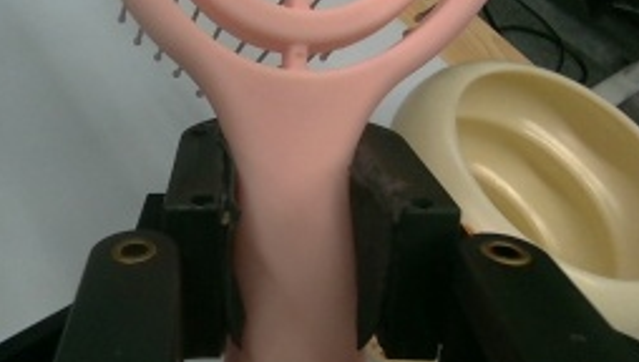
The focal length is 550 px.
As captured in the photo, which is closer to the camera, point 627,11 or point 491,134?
point 491,134

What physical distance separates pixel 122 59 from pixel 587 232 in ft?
0.718

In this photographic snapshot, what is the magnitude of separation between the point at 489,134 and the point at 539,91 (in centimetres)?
2.3

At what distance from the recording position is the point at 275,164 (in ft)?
0.254

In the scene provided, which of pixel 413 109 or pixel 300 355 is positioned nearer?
pixel 300 355

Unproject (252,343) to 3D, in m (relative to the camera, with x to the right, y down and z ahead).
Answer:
(-0.010, 0.023, 0.079)

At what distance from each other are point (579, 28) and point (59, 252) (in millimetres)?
1776

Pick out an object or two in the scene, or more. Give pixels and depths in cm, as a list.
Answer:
- cream bowl [559,189]: 22.4 cm

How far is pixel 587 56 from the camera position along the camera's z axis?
1619mm

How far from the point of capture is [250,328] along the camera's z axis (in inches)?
3.08

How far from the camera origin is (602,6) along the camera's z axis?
1.472 metres

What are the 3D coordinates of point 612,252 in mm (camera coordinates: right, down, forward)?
(99, 24, 207)

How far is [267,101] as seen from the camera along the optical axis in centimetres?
7.6

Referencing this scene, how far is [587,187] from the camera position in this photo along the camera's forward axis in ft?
0.709

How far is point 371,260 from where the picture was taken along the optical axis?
0.247 feet

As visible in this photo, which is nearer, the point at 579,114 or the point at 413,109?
the point at 413,109

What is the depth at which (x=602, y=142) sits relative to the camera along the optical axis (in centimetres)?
21.0
